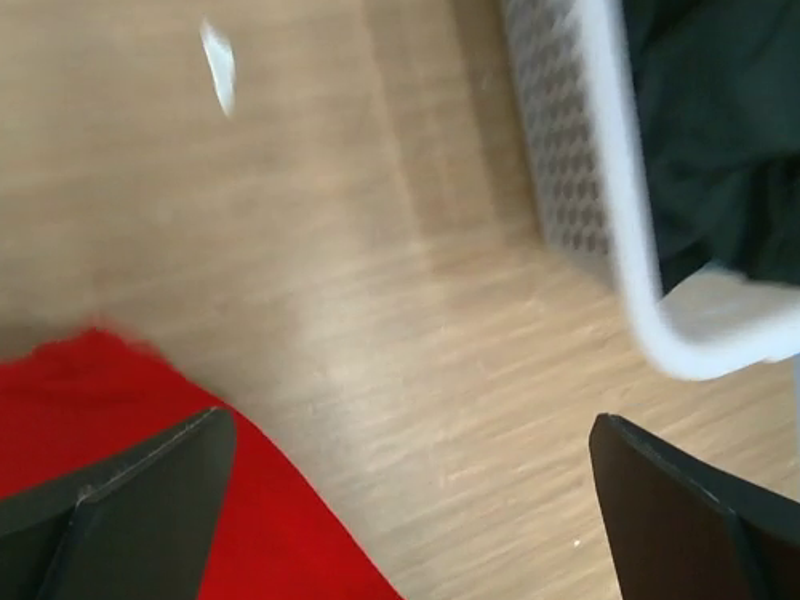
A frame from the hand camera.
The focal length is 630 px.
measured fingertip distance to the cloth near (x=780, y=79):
19.6cm.
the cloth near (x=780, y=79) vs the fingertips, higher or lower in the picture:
Higher.
